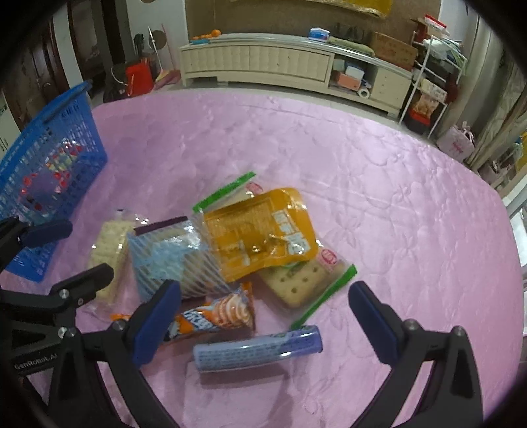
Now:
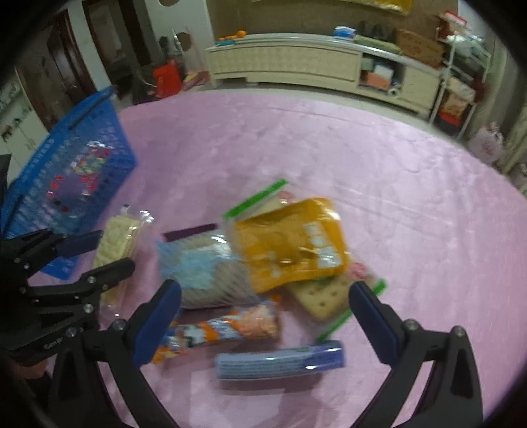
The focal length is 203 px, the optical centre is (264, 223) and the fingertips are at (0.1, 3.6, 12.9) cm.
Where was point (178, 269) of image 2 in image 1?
[150, 261]
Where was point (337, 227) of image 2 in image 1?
[305, 216]
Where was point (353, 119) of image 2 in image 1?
[322, 116]
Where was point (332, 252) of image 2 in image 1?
[301, 238]
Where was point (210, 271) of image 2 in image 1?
[181, 262]
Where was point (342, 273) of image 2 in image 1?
[312, 259]
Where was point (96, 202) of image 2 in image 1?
[68, 200]
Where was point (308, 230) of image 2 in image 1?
[276, 218]
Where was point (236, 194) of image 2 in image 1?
[205, 187]
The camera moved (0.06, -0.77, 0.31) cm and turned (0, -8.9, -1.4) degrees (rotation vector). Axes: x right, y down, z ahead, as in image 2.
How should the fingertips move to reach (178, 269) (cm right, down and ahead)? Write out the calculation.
Same point in image 1: (150, 261)
Lens distortion: noticeable, but triangulation still works here
Without the rotation = (150, 261) rotated by (0, 8.9, 1.4) degrees = (188, 256)
Disparity in y = 256 - 269 = -13 px
Pixels from centre = 256 - 223 = 33 px
Depth = (focal length * move down - pixels from centre * move ahead) / disparity = (203 * (-0.77) - 33 * 0.31) / (-13) = (-156.31 - 10.23) / (-13) = -166.54 / (-13) = 12.8 cm
Right of the camera ~ -6.0 cm
Down from the camera ~ 3.1 cm
From the fingertips = (right, down, depth) - fingertips = (-6.0, 3.1, 12.8) - (0.1, 3.6, 12.9) = (-6.1, -0.5, -0.1) cm
Between the fingers? no
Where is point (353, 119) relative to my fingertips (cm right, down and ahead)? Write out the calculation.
Same point in image 1: (322, 116)
Lens distortion: too large to triangulate
Estimated depth ~ 24.4 cm
Right of the camera ~ 13.0 cm
Down from the camera ~ -15.2 cm
From the fingertips = (right, down, depth) - fingertips = (13.0, -15.2, 24.4) - (0.1, 3.6, 12.9) = (12.9, -18.8, 11.5) cm
Between the fingers? no
